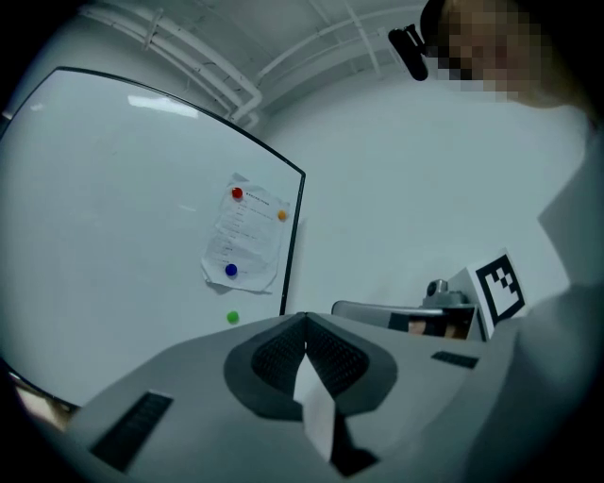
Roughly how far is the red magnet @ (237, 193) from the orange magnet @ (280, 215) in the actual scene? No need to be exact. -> 0.15 meters
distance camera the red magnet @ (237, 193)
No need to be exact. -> 0.35 meters
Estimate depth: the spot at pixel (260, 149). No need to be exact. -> 0.42 meters
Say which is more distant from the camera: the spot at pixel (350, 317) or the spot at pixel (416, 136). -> The spot at pixel (416, 136)
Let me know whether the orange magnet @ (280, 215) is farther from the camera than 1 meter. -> No
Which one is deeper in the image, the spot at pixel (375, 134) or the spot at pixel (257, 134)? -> The spot at pixel (257, 134)
